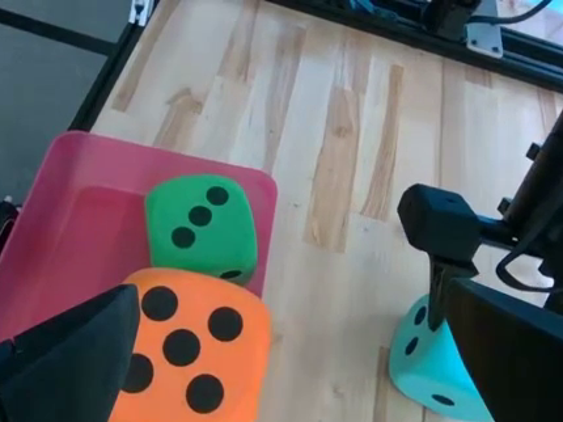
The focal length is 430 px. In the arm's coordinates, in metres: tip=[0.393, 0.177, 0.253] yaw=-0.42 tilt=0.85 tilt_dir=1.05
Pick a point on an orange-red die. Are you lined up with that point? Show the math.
Orange-red die: pixel (189, 364)
Going straight down, the gripper lands at: (259, 376)
Offset right in the picture: about -0.033 m
Offset up in the picture: about 0.003 m
Picture right, in the arm's axes = (cos(yaw), sin(yaw)) = (cos(-0.42), sin(-0.42)) = (0.913, -0.408)
Picture up, in the arm's axes = (-sin(yaw), cos(yaw)) = (0.408, 0.913)
Move = offset right * picture right + offset up * picture up = -0.033 * (0.913, -0.408) + 0.003 * (0.408, 0.913) = (-0.029, 0.016) m
New position = tip + move = (0.393, 0.177) + (-0.029, 0.016) = (0.364, 0.193) m
Distance to move = sqrt((-0.029)^2 + 0.016^2) = 0.033 m
Lined up (within 0.02 m)? 0.033 >= 0.02, so no
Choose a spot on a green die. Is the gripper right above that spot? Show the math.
Green die: pixel (202, 228)
Going straight down, the gripper lands at: (259, 376)
Offset right in the picture: about -0.034 m
Offset up in the picture: about 0.114 m
Picture right, in the arm's axes = (cos(yaw), sin(yaw)) = (cos(-0.42), sin(-0.42)) = (0.913, -0.408)
Picture up, in the arm's axes = (-sin(yaw), cos(yaw)) = (0.408, 0.913)
Move = offset right * picture right + offset up * picture up = -0.034 * (0.913, -0.408) + 0.114 * (0.408, 0.913) = (0.015, 0.118) m
New position = tip + move = (0.393, 0.177) + (0.015, 0.118) = (0.408, 0.295) m
Distance to move = sqrt(0.015^2 + 0.118^2) = 0.119 m
Lined up (within 0.02 m)? 0.119 >= 0.02, so no
